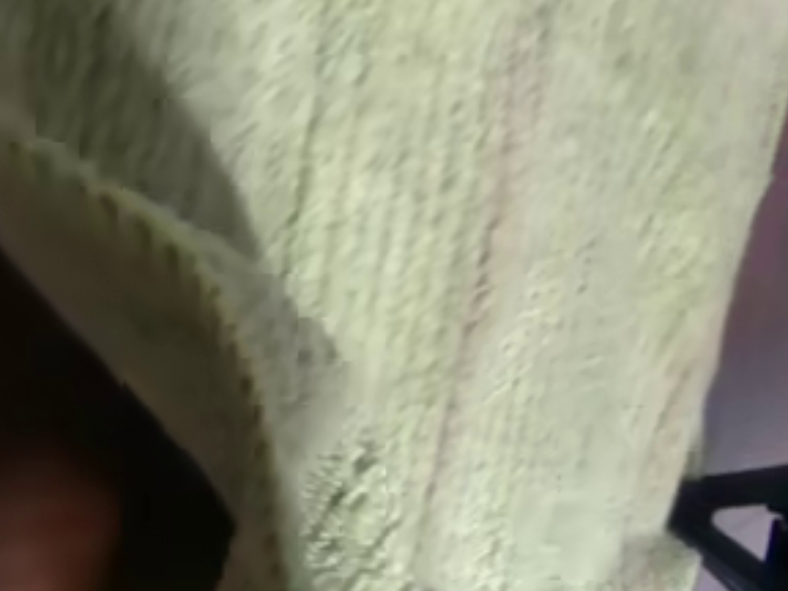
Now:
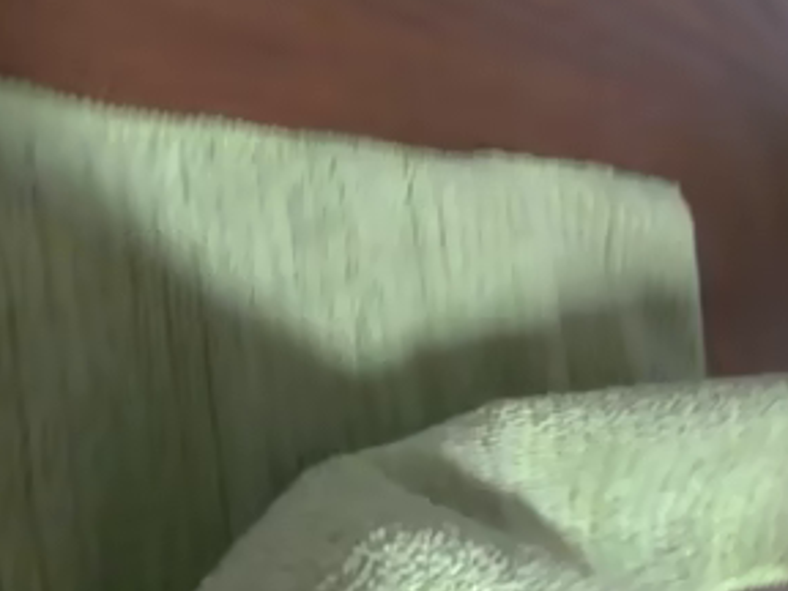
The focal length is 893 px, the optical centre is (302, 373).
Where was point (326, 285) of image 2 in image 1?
out of view
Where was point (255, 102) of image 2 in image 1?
out of view
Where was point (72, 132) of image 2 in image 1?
out of view
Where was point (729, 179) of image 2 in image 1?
out of view
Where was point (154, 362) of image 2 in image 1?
out of view
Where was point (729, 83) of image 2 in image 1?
out of view
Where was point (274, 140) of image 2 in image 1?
out of view
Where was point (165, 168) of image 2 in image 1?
out of view
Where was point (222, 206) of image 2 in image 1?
out of view
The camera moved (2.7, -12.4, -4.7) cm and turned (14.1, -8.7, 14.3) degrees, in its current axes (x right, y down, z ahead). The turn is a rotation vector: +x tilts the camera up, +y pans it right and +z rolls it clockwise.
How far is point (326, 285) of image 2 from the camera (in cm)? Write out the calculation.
Same point in image 1: out of view, so can't triangulate
Estimated depth ≈ 21.6 cm
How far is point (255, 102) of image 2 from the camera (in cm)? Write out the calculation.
Same point in image 1: out of view, so can't triangulate
Estimated depth ≈ 21.0 cm
